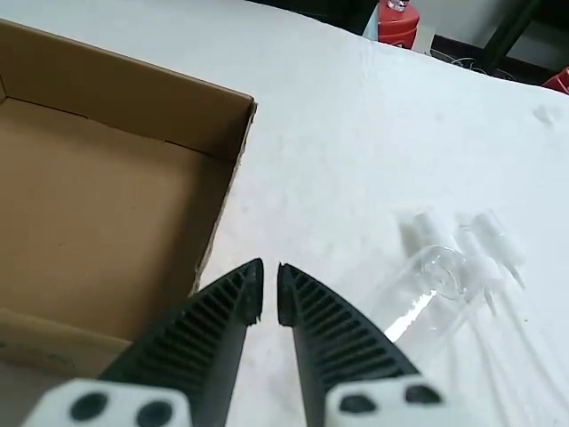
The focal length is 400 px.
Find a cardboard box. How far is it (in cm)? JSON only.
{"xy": [227, 93], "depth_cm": 23.2}
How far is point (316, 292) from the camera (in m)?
0.121
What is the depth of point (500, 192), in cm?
31.8
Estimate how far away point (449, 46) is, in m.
2.111
